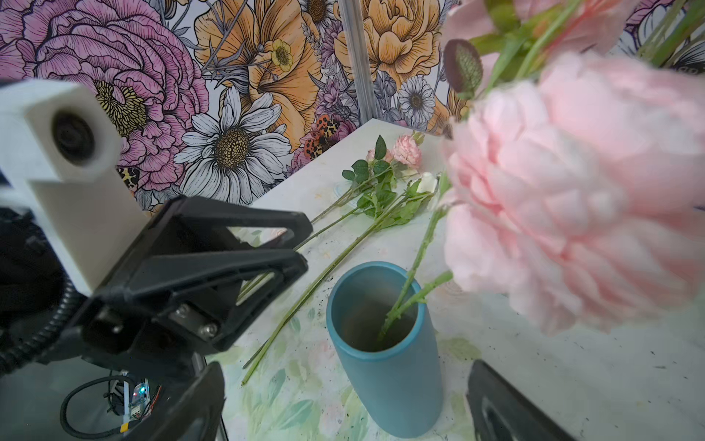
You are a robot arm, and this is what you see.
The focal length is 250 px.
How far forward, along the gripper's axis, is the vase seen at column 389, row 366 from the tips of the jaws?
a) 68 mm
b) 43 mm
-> b
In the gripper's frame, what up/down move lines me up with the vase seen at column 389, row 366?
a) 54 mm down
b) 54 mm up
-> a
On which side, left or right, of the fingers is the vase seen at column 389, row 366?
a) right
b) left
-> a
